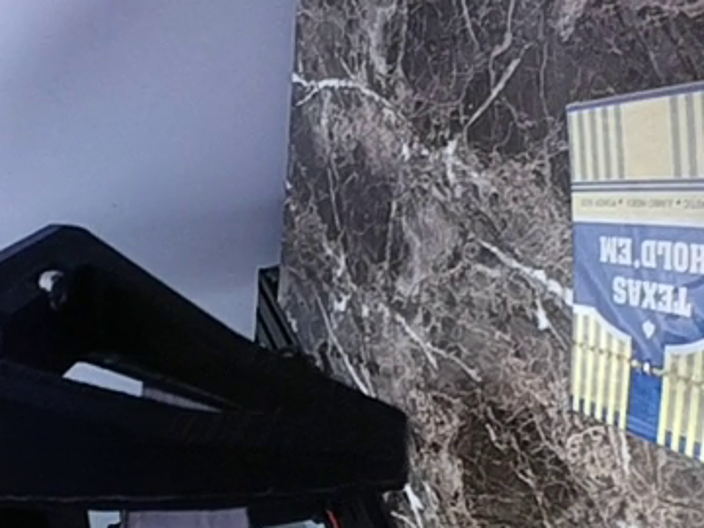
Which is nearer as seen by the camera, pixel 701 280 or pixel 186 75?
pixel 701 280

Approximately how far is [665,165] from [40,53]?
0.43 m

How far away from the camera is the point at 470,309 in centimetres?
28.5

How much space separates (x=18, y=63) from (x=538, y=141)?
38.3 centimetres

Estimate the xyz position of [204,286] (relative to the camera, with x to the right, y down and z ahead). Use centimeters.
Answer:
(-13.1, 2.0, 58.5)

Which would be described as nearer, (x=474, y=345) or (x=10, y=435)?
(x=10, y=435)

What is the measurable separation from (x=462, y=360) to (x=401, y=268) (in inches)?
2.69

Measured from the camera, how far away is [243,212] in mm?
564

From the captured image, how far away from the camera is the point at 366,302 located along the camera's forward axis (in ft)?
1.27

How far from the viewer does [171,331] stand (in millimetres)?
115

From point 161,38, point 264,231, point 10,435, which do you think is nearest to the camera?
point 10,435

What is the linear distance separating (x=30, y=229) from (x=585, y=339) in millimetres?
453

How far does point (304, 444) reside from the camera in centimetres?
8.8

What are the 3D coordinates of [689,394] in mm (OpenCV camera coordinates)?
(85, 30, 151)

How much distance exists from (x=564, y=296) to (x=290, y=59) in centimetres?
35.8

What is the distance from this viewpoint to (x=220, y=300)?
1.962 feet

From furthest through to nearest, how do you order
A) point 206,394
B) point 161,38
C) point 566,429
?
point 161,38 > point 566,429 > point 206,394

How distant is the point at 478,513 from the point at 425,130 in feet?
0.57

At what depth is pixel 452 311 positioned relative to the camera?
0.980ft

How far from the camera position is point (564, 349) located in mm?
227

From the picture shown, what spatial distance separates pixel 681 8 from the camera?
6.47 inches

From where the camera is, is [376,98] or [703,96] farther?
[376,98]

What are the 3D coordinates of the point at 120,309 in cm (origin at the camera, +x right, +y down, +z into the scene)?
(-4.2, 0.8, 11.6)
